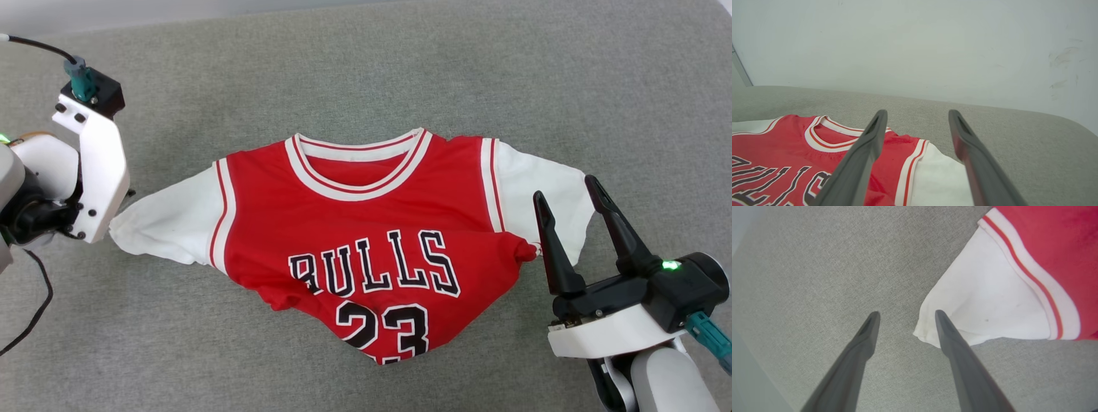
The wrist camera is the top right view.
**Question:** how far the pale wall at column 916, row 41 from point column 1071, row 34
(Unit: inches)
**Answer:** 18.6 in

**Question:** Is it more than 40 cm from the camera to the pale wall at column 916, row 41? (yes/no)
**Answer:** yes

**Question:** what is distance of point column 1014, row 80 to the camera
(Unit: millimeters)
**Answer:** 529 mm

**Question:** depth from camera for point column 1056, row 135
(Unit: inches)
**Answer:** 12.0 in

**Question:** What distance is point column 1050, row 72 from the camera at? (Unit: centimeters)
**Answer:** 49.3 cm

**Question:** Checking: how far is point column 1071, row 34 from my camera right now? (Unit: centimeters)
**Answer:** 43.4 cm

